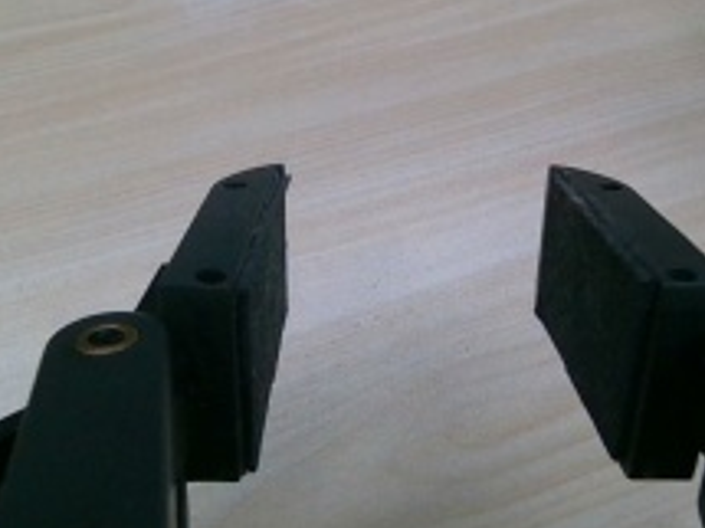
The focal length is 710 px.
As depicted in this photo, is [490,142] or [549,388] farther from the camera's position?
[490,142]

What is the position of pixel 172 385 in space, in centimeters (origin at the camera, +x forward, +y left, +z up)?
(7.3, 1.8, -1.2)

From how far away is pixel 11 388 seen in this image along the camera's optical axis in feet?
0.497

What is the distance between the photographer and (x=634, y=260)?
0.270 feet

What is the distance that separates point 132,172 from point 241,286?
0.380 feet

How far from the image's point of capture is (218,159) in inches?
7.37

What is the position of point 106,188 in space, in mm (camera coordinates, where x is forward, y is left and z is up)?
(180, 62, 19)

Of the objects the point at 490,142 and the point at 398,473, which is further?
the point at 490,142

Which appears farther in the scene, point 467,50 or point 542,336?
point 467,50

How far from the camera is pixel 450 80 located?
0.683 feet

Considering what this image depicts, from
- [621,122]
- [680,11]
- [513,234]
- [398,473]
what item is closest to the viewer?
[398,473]

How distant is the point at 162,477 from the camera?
0.058 m

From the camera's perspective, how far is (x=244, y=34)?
213 mm

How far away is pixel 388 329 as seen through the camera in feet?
0.538

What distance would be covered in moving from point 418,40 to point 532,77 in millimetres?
37

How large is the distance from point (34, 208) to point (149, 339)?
11.8 cm

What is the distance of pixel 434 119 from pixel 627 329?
0.415 feet

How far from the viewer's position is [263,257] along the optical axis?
0.092 meters

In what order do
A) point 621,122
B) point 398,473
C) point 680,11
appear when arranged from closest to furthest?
point 398,473, point 621,122, point 680,11

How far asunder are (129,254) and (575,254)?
111 mm

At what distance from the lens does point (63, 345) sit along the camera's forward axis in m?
0.074

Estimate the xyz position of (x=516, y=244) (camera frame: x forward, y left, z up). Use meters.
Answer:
(0.179, -0.042, 0.005)
